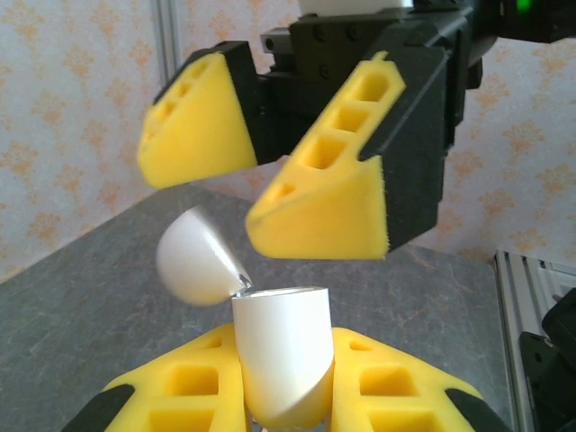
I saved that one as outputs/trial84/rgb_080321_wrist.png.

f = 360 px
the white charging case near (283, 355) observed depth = 6.7cm
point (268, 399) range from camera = 6.7cm
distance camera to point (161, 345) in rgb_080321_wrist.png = 45.3cm
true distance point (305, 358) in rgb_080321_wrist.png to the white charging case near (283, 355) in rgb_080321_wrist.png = 0.4cm
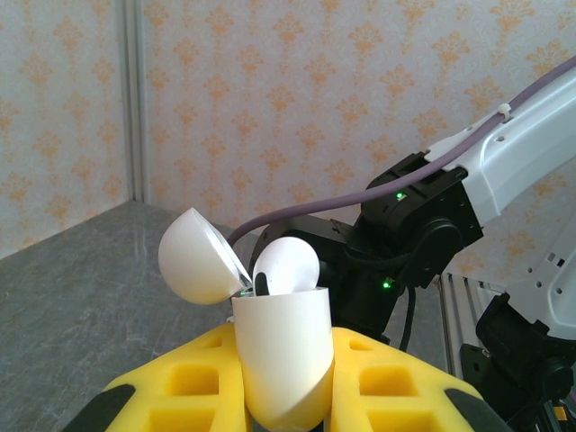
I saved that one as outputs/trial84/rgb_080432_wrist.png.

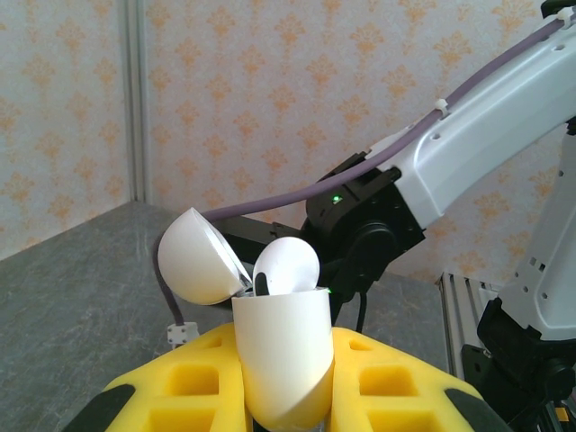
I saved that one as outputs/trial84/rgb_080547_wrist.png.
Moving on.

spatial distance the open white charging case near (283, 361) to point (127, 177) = 87.7cm
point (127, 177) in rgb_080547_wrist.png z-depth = 84.9cm
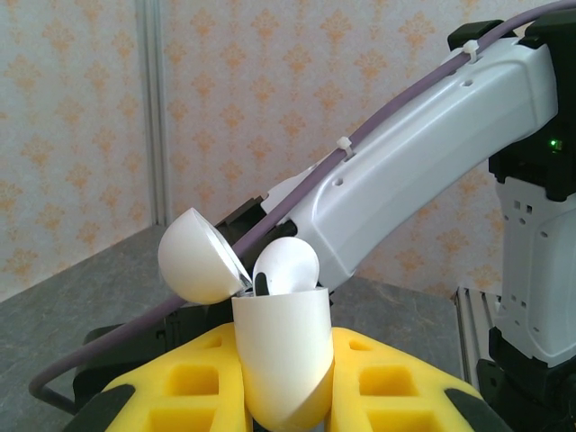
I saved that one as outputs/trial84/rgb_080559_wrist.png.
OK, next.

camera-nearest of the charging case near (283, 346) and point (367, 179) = The charging case near (283, 346)
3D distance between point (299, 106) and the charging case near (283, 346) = 69.2cm
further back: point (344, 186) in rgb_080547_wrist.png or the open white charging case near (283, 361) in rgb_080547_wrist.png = Point (344, 186) in rgb_080547_wrist.png
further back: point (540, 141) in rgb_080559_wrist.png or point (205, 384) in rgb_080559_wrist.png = Point (540, 141) in rgb_080559_wrist.png
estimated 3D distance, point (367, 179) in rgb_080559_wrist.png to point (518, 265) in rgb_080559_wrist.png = 22.0cm
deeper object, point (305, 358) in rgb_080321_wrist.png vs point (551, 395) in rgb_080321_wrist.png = Point (551, 395) in rgb_080321_wrist.png
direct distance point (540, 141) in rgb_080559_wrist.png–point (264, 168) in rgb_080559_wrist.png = 59.6cm
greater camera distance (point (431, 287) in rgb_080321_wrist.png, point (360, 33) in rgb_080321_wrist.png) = Point (431, 287) in rgb_080321_wrist.png
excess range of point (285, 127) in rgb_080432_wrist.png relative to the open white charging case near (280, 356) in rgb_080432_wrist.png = 64.7cm
